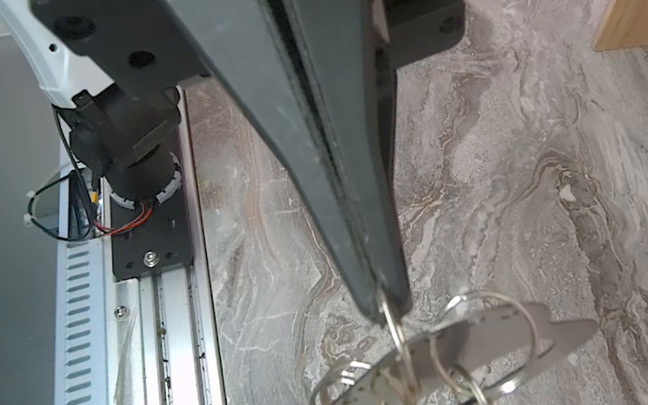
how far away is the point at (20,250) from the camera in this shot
57.3 cm, roughly.
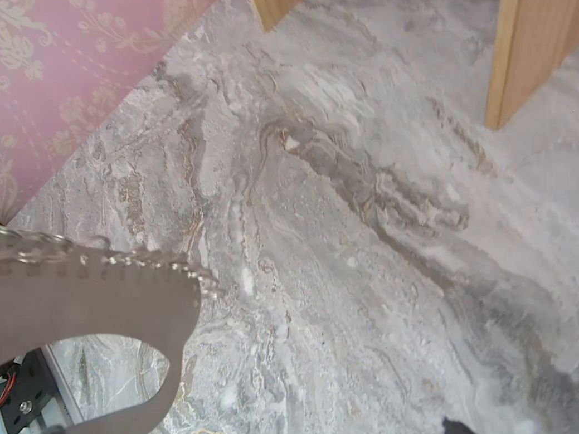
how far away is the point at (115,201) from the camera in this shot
54.8 cm, roughly.
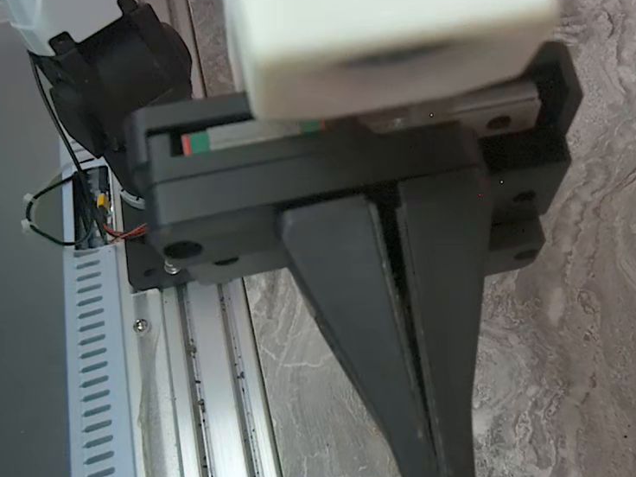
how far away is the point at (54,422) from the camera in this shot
43.8 cm, roughly.
